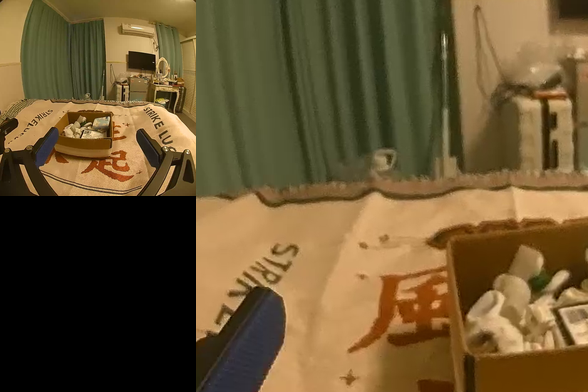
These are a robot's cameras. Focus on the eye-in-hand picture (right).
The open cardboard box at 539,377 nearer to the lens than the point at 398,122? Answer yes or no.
Yes.
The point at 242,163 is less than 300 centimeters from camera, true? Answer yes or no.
Yes.
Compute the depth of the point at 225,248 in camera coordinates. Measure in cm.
Approx. 58.8 centimeters.
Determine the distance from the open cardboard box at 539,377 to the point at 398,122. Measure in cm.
Approx. 215.0 centimeters.
